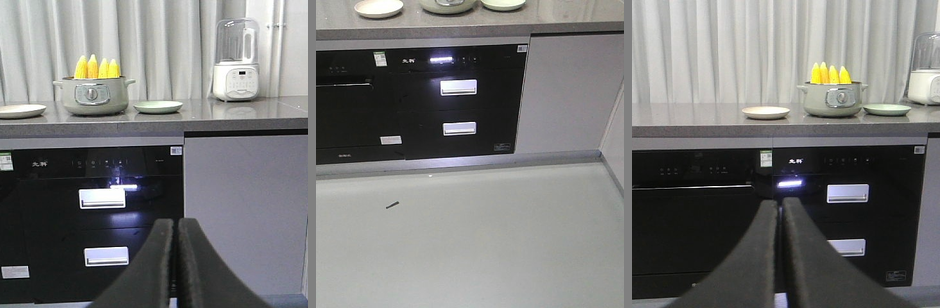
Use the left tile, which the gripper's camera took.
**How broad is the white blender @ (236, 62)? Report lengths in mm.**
Width-wise, the white blender @ (236, 62) comes in at 207mm.

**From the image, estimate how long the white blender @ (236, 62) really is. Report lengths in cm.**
The object referred to as the white blender @ (236, 62) is roughly 35.9cm long.

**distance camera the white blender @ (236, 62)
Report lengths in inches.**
In camera coordinates, the white blender @ (236, 62) has a depth of 62.3in.

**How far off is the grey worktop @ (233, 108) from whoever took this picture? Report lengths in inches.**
The z-distance from the camera to the grey worktop @ (233, 108) is 55.8in.

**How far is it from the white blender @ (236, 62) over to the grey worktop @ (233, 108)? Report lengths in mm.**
Going straight from the white blender @ (236, 62) to the grey worktop @ (233, 108) covers 286mm.

